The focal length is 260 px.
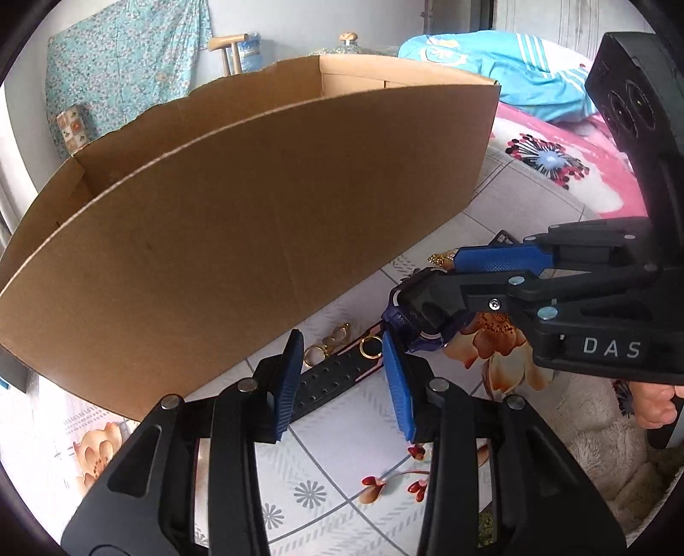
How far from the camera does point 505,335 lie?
0.13m

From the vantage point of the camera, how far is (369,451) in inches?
3.88

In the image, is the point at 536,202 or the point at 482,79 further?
the point at 536,202

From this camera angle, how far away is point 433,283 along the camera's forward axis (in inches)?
4.52

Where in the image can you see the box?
(257, 223)

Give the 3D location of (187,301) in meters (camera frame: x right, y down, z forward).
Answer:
(-0.058, 0.011, 0.085)

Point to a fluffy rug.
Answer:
(599, 462)

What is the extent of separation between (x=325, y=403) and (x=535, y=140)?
0.39 metres

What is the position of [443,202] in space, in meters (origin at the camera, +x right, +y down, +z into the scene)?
(0.069, -0.049, 0.167)

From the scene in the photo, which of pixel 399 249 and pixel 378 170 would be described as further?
pixel 399 249

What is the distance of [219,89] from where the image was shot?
0.20 metres

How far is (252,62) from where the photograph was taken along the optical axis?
1.28 metres

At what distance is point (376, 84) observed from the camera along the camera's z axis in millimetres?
198

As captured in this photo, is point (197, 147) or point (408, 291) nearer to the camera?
point (197, 147)

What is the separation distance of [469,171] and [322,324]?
0.15m

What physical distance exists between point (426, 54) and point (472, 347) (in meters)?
0.72

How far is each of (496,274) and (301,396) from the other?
10.1 cm

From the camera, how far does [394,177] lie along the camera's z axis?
0.382 feet

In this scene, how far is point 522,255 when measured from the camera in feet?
0.36
